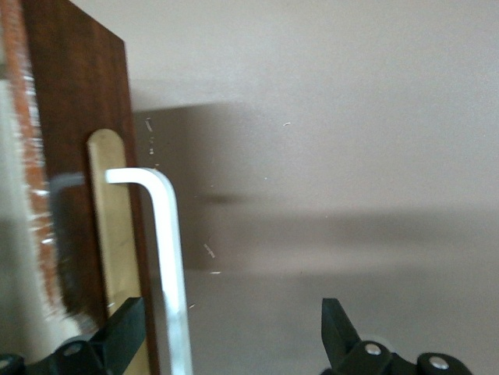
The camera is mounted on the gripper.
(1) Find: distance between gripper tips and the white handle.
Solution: ~3.1 inches
